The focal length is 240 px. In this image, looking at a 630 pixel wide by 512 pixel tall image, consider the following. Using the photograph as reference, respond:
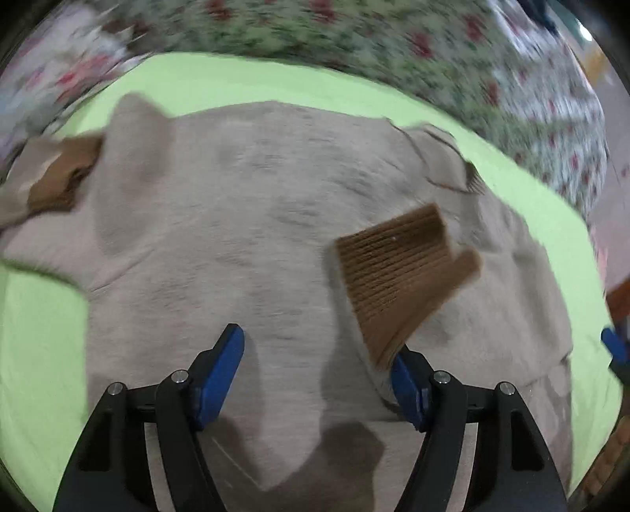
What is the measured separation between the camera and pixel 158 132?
141 millimetres

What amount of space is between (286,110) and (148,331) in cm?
19.7

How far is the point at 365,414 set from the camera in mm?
114

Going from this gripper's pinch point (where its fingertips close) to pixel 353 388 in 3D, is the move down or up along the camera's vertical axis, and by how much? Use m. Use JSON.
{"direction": "down", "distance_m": 0.032}

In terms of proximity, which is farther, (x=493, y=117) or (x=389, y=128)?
(x=493, y=117)

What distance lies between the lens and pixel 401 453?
105 mm

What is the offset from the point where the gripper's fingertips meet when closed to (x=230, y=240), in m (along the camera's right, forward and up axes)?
(-0.047, 0.008, 0.049)

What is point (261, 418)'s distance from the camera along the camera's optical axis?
0.099 meters

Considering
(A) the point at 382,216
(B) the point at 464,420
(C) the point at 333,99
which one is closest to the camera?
(B) the point at 464,420

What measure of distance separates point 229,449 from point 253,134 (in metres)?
0.208

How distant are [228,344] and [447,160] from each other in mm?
232

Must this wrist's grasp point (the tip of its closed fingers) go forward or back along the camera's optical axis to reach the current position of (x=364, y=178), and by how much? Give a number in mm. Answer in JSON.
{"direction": "forward", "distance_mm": 39}

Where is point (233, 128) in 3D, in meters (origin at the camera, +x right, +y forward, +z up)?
(-0.062, 0.168, 0.111)

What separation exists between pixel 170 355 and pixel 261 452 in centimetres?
6.5

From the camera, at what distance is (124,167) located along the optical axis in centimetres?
11.8

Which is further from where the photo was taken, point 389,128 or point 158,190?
point 389,128

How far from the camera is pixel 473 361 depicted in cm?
14.4

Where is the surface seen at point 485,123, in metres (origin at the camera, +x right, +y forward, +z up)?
(0.315, 0.299, 0.256)

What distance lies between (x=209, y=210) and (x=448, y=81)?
38.8 centimetres

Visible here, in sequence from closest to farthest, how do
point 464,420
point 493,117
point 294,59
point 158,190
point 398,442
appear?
point 464,420 < point 398,442 < point 158,190 < point 294,59 < point 493,117

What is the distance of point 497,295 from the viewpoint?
18.3cm

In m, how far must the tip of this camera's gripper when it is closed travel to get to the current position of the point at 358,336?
0.028

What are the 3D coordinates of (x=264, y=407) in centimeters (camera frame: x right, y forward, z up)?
(-2.2, 10.3, -6.9)

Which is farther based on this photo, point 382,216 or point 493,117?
point 493,117

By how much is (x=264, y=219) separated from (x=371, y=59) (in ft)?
0.982

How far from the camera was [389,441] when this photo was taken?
108 millimetres

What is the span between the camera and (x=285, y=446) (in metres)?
0.094
